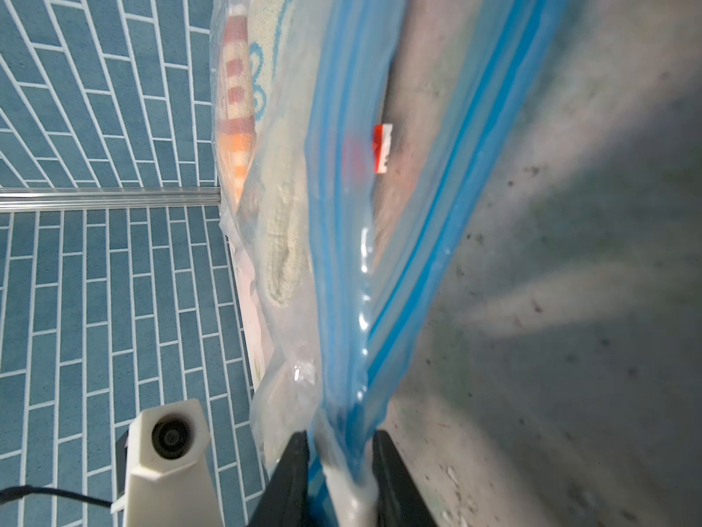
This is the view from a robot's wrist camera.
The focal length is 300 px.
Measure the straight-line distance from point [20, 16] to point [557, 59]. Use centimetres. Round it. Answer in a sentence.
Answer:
That's roughly 63 cm.
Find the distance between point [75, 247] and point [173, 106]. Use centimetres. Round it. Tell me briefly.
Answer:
36 cm or so.
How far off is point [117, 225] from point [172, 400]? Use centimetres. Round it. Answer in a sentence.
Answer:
They're about 39 cm apart.
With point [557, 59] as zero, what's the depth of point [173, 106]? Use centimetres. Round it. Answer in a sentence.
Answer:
Point [173, 106] sits 48 cm further back.
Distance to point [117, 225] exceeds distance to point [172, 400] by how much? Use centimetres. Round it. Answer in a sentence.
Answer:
Point [117, 225] is 9 cm farther back.
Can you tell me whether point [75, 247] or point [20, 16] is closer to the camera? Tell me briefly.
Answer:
Point [20, 16], it seems.
